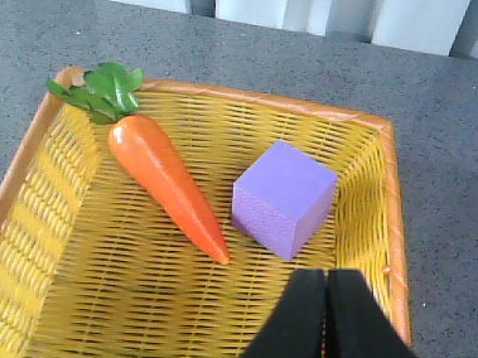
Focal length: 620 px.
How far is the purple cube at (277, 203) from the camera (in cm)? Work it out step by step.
Actual size ≈ 7.9 cm
Edge pixels: (255, 238), (309, 157)
Apparent size = √((309 - 255)² + (238 - 157)²) = 97 px
Depth = focal length × actual size / apparent size = 620 × 7.9 / 97 = 50.5 cm
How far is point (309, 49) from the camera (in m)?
0.698
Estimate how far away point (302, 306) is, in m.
0.095
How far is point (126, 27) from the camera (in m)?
0.660
